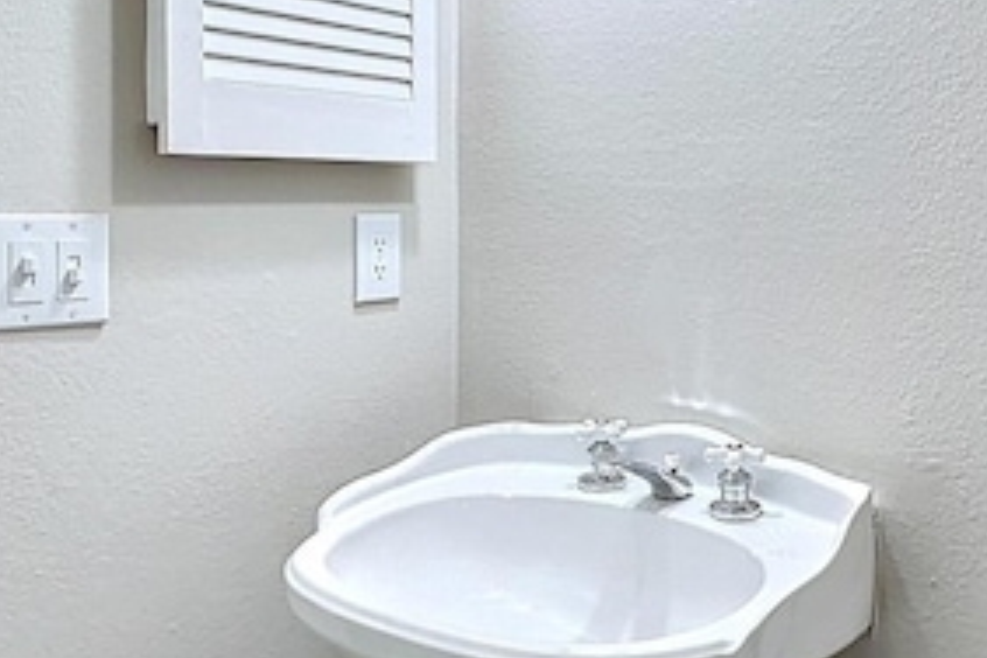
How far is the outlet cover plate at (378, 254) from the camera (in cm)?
144.3
